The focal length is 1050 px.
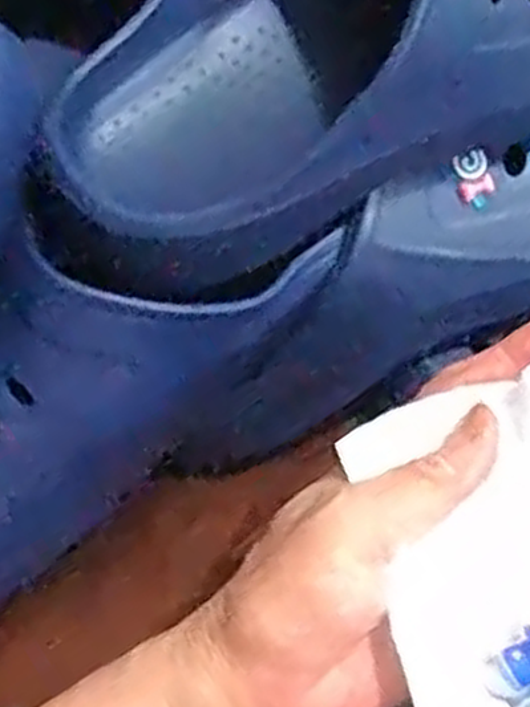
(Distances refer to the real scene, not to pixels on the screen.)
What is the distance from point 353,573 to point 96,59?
18.8 cm

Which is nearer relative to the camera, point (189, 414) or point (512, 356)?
point (512, 356)

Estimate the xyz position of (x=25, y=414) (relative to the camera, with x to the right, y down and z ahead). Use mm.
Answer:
(-85, 22, 373)

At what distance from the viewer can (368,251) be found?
382mm

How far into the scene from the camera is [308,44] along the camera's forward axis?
0.384 m

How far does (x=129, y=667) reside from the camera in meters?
0.312

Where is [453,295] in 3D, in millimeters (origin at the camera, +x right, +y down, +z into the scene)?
(72, -22, 401)

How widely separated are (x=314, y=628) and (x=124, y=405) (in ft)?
0.413

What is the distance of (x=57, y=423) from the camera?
1.245ft

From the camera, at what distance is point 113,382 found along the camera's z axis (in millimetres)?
380

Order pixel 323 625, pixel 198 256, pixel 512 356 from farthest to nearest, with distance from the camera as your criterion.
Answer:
pixel 198 256 > pixel 512 356 > pixel 323 625

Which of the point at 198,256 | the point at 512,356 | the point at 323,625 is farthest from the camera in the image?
the point at 198,256

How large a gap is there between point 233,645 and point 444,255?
0.168m

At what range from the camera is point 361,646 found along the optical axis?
31.0 cm

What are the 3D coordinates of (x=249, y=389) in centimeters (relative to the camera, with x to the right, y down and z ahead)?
(-0.6, 1.4, 40.3)

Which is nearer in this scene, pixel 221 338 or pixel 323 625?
pixel 323 625

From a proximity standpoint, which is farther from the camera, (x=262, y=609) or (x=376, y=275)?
(x=376, y=275)

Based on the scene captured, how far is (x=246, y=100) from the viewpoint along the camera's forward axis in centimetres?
37.7

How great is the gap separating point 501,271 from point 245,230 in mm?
101

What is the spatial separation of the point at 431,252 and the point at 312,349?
0.189ft

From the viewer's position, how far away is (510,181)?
38.9 cm

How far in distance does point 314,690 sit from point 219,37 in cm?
22.3

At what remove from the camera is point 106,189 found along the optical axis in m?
0.350
